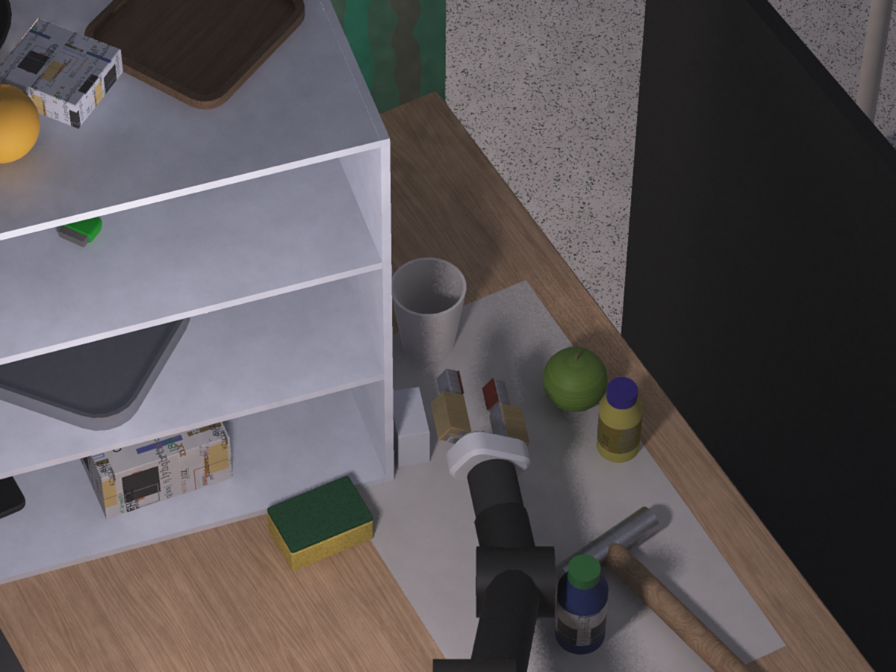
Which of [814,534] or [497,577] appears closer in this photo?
[497,577]

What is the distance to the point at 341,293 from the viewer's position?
316.3 cm

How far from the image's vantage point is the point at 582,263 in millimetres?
4357

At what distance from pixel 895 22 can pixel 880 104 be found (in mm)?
159

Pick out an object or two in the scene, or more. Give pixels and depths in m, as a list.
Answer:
- plug [81, 231]: 2.981 m
- box [62, 71]: 2.855 m

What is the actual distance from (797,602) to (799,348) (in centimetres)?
56.4

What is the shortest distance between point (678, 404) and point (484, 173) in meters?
0.661

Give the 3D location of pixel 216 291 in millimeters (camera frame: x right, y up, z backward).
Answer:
(-207, 40, -2953)

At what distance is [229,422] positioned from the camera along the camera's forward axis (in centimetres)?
327.0

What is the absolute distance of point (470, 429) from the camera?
313.1cm

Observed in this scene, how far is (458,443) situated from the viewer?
3.120 m

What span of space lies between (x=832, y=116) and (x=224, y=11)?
0.729 metres

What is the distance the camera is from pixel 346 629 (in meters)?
3.130

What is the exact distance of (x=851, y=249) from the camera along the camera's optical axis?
344.3 centimetres

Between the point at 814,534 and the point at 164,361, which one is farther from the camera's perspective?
the point at 814,534

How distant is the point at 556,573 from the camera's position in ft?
10.366

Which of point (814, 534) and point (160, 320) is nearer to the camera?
point (160, 320)

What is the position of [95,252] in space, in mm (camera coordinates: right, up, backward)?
(-317, 75, -2980)
